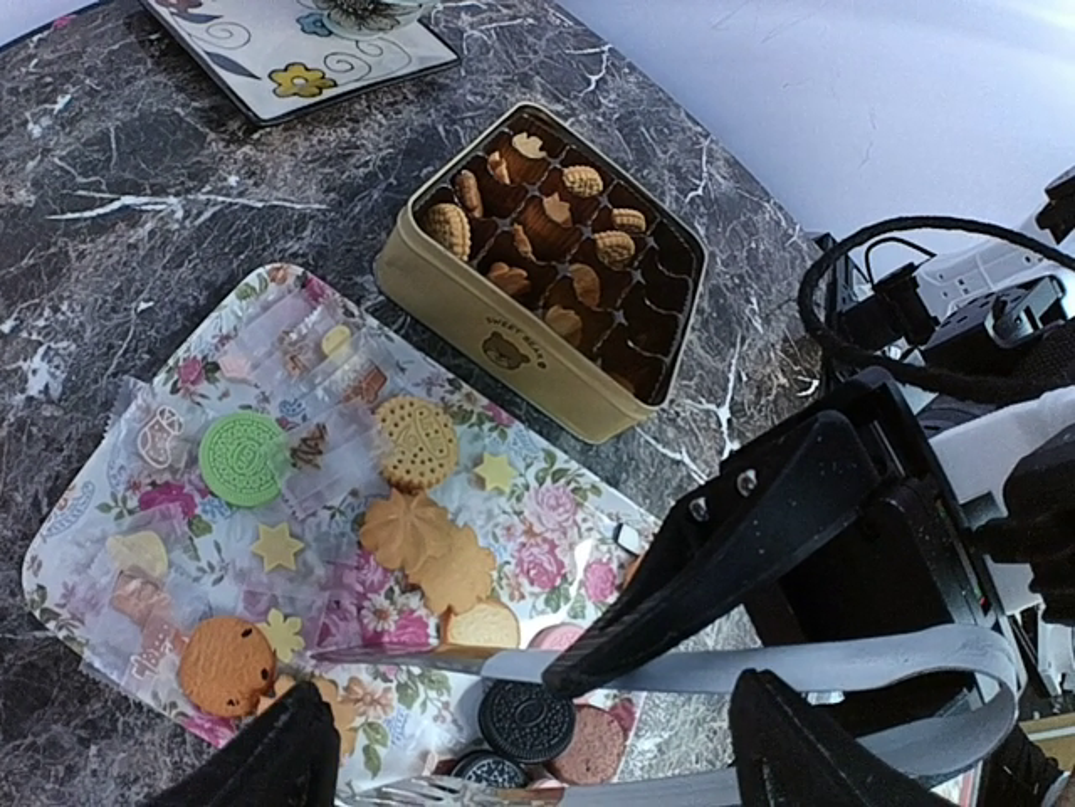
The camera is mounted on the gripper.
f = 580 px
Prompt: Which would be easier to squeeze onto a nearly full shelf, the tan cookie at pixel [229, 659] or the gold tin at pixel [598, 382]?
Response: the tan cookie

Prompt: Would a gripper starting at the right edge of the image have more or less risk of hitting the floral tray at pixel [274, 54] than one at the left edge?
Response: less

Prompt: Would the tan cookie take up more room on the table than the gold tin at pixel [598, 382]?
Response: no

